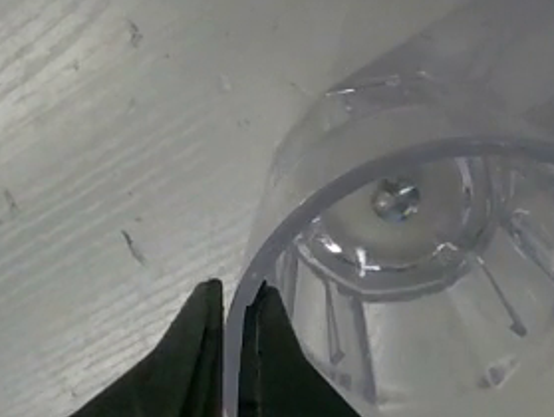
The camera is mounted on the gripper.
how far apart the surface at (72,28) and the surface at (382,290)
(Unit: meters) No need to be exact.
0.11
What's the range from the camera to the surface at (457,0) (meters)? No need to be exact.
0.20
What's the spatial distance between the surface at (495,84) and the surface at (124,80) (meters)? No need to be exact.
0.10
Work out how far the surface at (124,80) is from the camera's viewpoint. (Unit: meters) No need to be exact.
0.21
